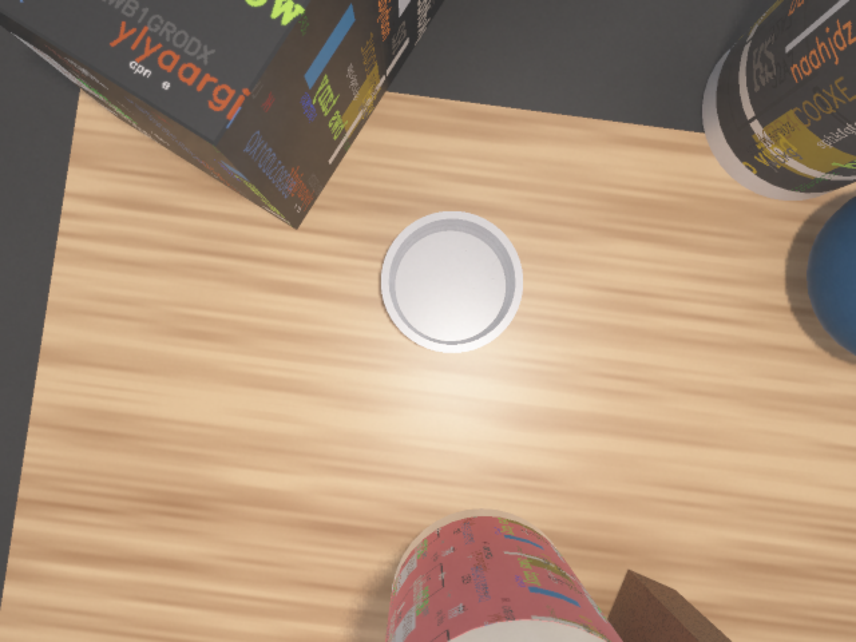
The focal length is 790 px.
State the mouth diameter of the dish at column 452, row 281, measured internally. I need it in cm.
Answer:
4.6
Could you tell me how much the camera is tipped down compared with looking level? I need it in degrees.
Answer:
87
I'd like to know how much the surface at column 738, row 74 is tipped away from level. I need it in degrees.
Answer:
90
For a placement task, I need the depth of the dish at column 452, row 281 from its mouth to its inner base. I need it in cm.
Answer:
1.7
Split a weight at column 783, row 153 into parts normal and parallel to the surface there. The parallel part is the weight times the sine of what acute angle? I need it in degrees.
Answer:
90
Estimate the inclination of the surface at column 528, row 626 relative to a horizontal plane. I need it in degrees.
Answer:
90
